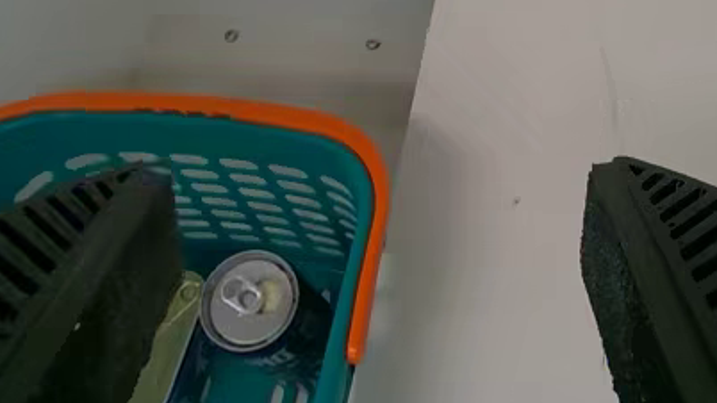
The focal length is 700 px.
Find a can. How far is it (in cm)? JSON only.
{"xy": [252, 302], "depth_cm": 37.0}
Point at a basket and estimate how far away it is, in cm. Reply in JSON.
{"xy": [371, 172], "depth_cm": 34.9}
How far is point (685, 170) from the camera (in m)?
0.392
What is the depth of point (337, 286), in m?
0.513
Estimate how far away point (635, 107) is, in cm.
41.4
